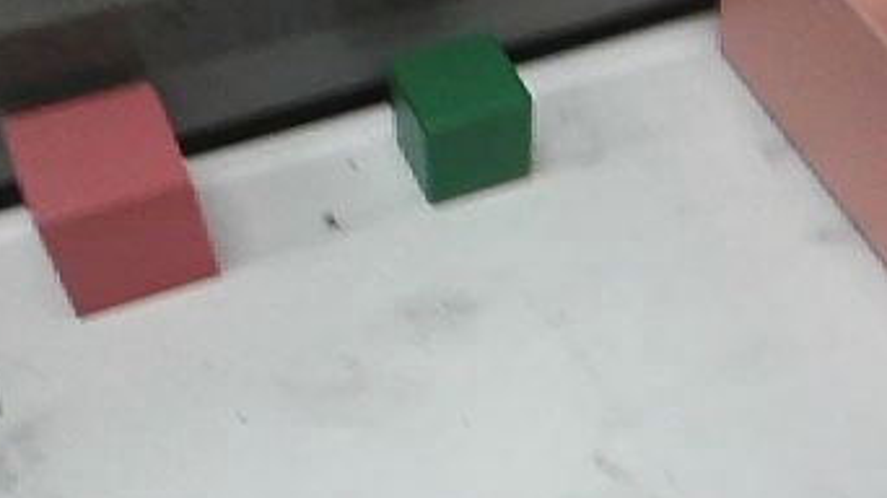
real length of the pink cube at (107, 190) - 7.9 cm
